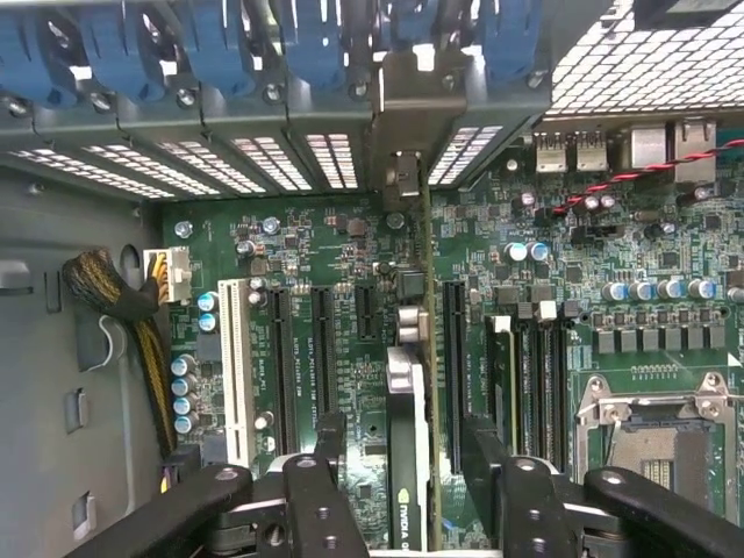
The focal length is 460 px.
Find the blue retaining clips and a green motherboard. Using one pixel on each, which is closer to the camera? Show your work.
Blue retaining clips: at (208, 48), depth ~ 9.3 cm
Green motherboard: at (336, 291), depth ~ 21.7 cm
Depths: 9.3 < 21.7
Answer: blue retaining clips
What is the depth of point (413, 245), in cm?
21.7
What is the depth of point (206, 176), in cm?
16.6
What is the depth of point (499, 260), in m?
0.216
